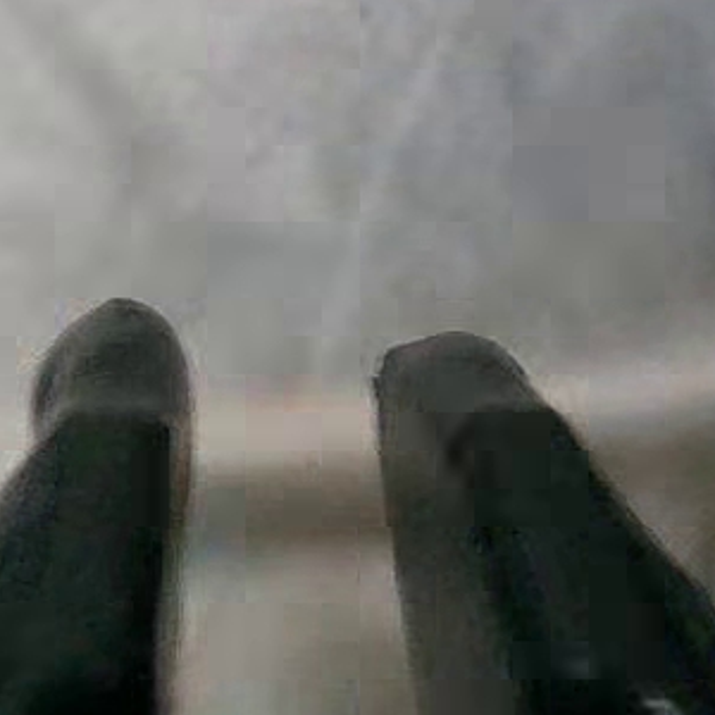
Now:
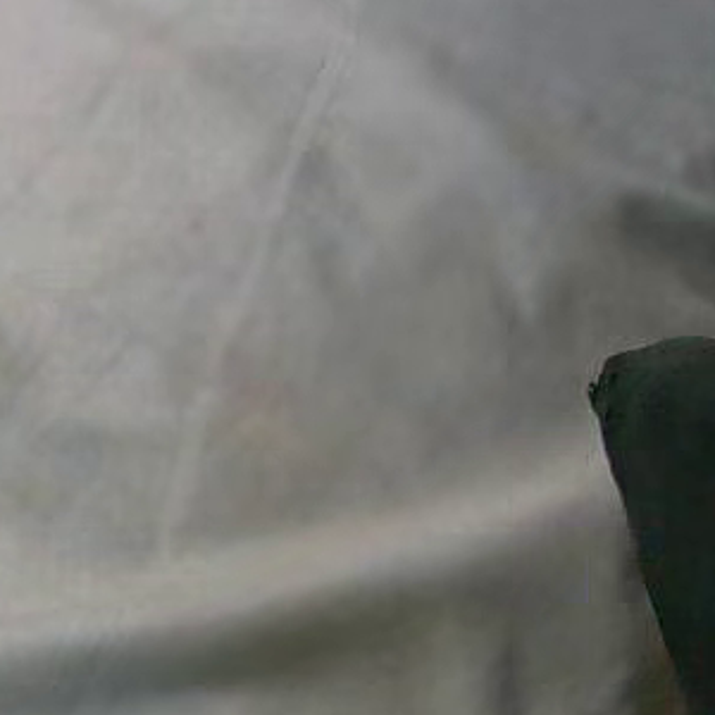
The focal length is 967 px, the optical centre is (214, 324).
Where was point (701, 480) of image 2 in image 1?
on the gripper
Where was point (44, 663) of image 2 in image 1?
hidden
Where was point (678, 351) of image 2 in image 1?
on the gripper
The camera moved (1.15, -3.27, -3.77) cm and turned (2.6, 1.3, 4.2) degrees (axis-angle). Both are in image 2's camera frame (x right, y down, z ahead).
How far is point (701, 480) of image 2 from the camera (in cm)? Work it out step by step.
Same point in image 1: it moves with the camera, so can't triangulate
Depth by eye ≈ 8.4 cm
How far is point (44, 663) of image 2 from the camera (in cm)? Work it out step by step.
Same point in image 1: hidden, so can't triangulate
Depth by eye ≈ 17.9 cm
